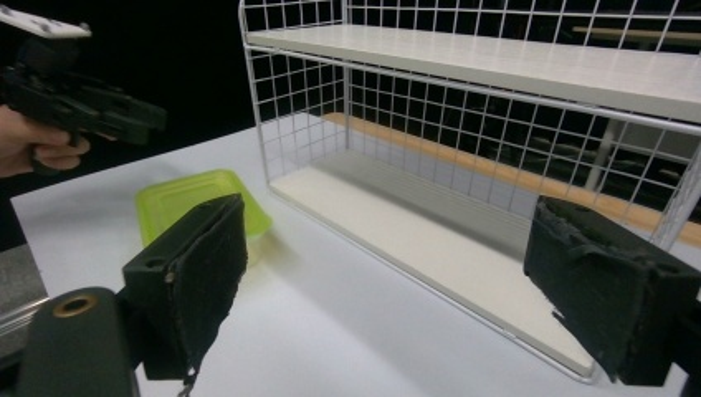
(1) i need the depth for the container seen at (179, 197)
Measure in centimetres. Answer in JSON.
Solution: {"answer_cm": 40.0}
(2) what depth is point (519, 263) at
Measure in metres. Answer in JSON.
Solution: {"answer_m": 0.341}
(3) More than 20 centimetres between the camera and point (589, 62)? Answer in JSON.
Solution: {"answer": true}
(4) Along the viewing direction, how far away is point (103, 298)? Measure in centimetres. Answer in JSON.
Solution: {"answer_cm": 6.4}
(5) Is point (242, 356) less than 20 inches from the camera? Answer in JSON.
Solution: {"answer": true}
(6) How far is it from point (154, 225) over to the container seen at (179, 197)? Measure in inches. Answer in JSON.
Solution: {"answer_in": 2.0}
